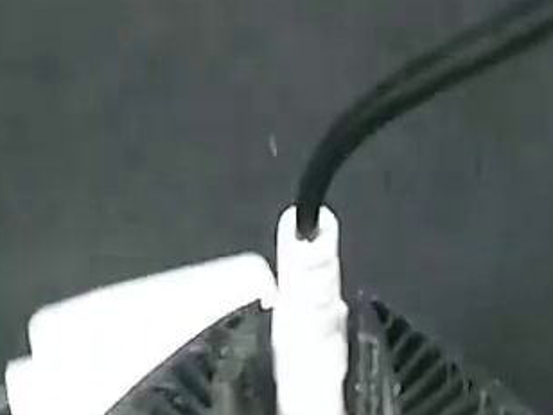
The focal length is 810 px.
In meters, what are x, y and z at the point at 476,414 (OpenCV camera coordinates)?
(0.025, 0.026, 0.100)

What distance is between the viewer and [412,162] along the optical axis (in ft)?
0.64

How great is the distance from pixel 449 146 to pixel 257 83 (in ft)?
0.16

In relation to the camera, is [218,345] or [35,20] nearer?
[218,345]

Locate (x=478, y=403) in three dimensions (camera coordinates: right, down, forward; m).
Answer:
(0.026, 0.025, 0.102)

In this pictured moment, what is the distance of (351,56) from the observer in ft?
0.66

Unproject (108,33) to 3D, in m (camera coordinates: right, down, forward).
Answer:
(-0.039, -0.041, 0.200)

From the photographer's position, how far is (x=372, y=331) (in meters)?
0.12

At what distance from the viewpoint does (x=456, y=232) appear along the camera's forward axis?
19.2cm

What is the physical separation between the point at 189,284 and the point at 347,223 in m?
0.04

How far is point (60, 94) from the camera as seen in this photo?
0.643 ft

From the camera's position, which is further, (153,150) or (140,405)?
(153,150)

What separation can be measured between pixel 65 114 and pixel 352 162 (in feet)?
0.22

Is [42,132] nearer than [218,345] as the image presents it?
No

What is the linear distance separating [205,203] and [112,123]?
0.03 metres

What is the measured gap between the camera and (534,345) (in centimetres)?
18.6

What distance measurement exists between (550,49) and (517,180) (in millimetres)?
37

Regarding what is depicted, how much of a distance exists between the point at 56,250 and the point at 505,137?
0.357 ft

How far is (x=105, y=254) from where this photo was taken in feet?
0.61

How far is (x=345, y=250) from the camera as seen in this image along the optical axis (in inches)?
7.44

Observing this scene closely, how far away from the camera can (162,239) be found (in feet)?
0.62
